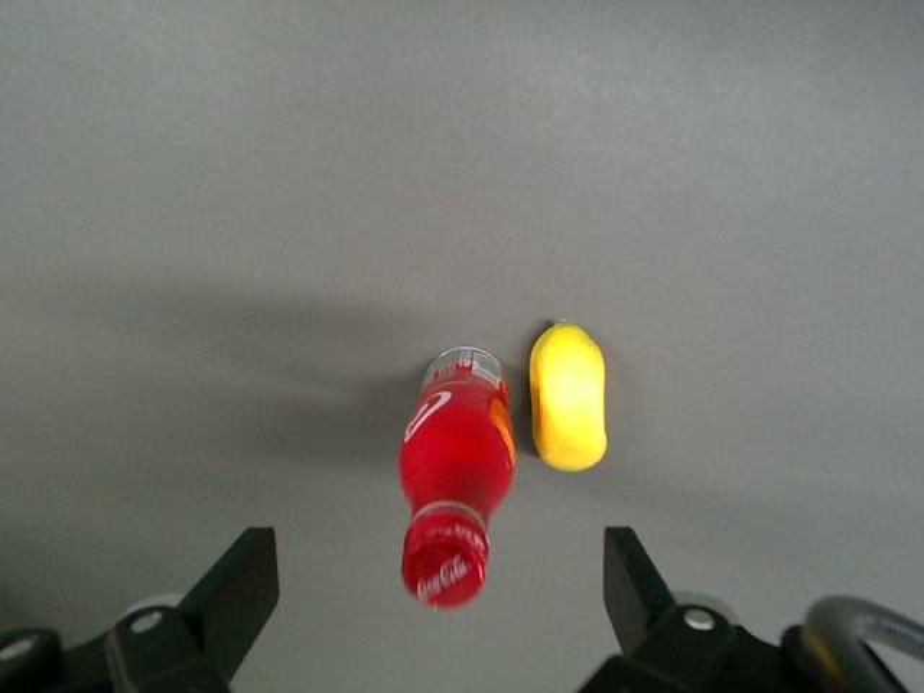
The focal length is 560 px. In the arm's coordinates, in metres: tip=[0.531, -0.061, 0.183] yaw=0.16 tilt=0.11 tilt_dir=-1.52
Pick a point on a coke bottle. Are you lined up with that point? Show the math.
Coke bottle: at (456, 451)
Spot straight below the gripper: (446, 444)
Offset right in the picture ~ 0.005 m
Offset up in the picture ~ -0.003 m
Picture right, in the arm's axes = (cos(yaw), sin(yaw)) = (cos(0.16), sin(0.16)) = (0.987, 0.159)
Picture up, in the arm's axes = (-sin(yaw), cos(yaw)) = (-0.159, 0.987)
Move = offset right * picture right + offset up * picture up = 0.005 * (0.987, 0.159) + (-0.003) * (-0.159, 0.987) = (0.005, -0.002) m
New position = tip + move = (0.531, -0.061) + (0.005, -0.002) = (0.536, -0.063) m
Distance to move = sqrt(0.005**2 + (-0.002)**2) = 0.005 m
Lined up (within 0.02 m)? 0.005 < 0.02, so yes
